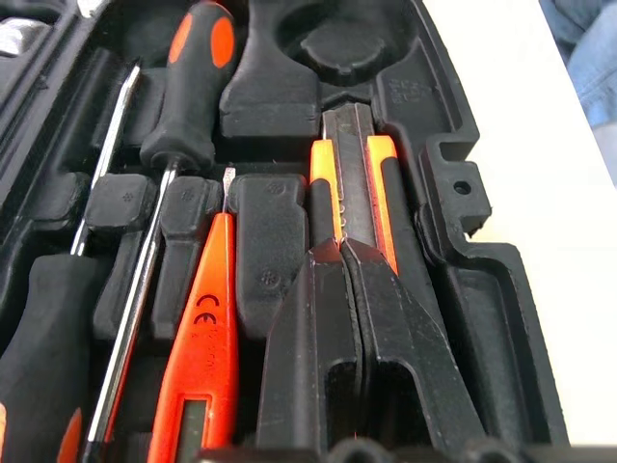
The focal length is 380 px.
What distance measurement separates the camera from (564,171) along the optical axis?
150mm

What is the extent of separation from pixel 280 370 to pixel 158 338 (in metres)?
0.054

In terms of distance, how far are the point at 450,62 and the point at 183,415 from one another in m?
0.140

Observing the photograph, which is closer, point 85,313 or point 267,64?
point 85,313

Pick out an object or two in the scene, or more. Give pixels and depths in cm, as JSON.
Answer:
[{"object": "dark tape roll", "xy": [342, 43], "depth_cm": 16.2}, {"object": "orange-black utility knife", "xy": [352, 164], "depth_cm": 12.6}, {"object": "slim orange screwdriver", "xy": [203, 358], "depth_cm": 8.9}]

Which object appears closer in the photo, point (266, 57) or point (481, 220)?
point (481, 220)

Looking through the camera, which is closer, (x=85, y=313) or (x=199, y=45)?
(x=85, y=313)

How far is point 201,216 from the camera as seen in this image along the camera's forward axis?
11.2 centimetres

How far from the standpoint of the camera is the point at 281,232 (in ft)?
0.359

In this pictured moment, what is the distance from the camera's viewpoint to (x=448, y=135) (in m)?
0.119

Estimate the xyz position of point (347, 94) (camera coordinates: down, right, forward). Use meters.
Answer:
(-0.054, 0.015, 0.144)

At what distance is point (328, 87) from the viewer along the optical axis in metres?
0.147

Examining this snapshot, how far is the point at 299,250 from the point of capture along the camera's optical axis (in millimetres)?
107

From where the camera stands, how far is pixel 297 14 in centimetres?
16.7

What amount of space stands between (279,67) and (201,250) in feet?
0.259

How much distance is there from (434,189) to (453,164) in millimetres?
11

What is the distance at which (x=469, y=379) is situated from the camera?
0.290 ft

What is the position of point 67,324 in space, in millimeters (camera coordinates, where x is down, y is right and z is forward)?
(23, -62, 98)
